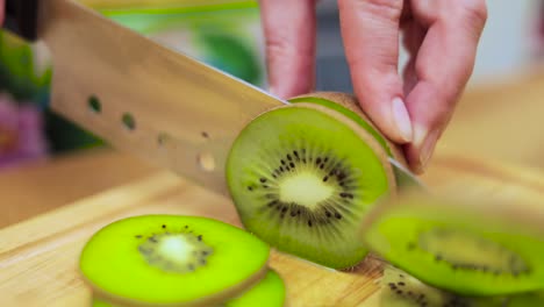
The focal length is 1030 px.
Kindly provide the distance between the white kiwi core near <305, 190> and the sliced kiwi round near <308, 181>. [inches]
0.1 inches
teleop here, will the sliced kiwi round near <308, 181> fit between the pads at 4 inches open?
yes
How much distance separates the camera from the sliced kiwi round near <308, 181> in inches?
11.8 inches
